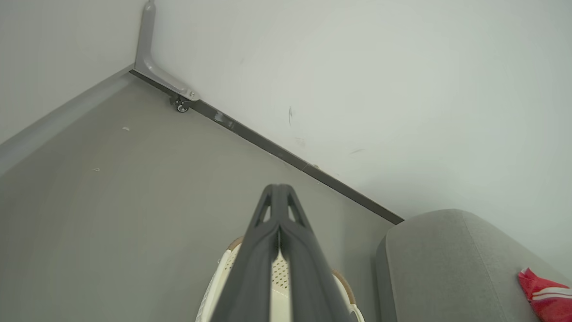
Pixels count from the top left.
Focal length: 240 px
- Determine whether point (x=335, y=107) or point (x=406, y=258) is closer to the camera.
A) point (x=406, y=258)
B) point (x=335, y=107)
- A
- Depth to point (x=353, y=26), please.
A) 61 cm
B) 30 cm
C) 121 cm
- A
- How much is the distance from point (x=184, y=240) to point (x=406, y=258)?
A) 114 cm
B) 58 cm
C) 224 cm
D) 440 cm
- B
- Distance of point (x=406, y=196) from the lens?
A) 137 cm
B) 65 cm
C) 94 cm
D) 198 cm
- C
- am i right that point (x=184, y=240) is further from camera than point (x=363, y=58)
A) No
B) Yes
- A
